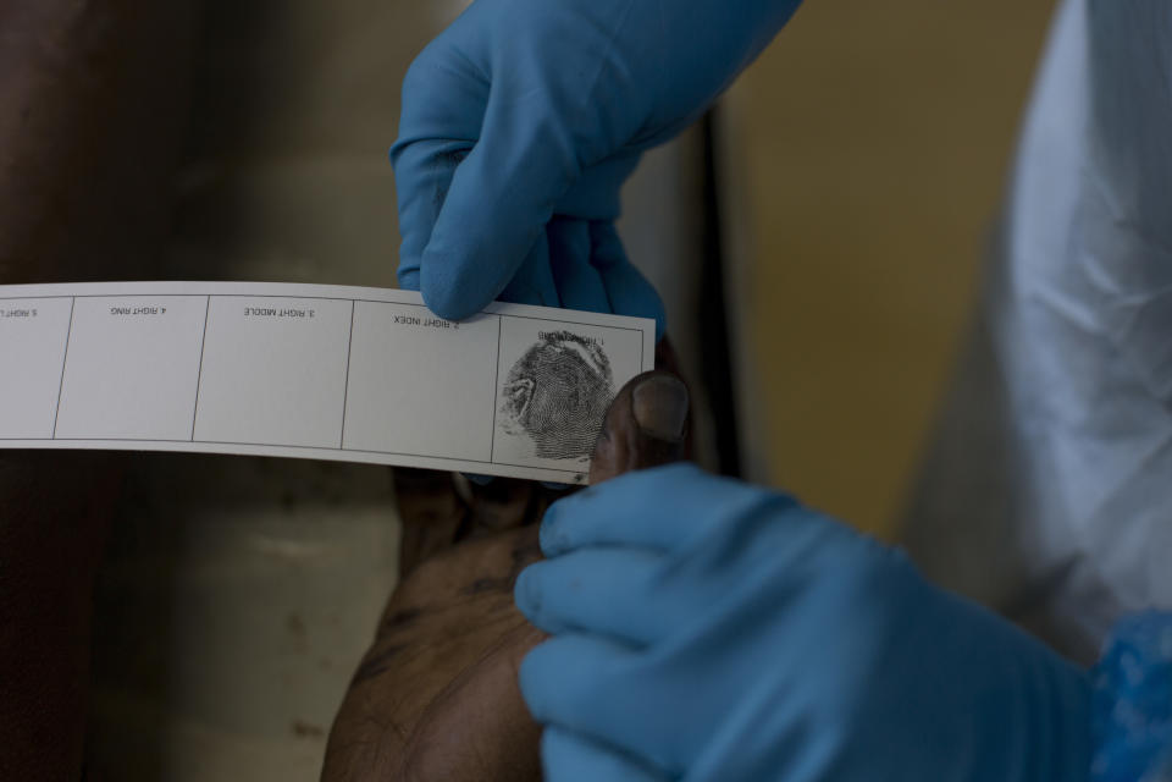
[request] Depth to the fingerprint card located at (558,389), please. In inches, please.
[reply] 9.8 inches
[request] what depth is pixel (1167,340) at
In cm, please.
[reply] 28.2 centimeters
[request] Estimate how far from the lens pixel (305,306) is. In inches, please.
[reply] 9.9 inches
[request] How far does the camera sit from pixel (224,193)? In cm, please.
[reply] 31.6 centimeters
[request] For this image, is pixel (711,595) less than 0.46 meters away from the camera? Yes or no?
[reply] Yes
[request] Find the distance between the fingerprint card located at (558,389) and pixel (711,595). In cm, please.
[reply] 7.2 centimeters
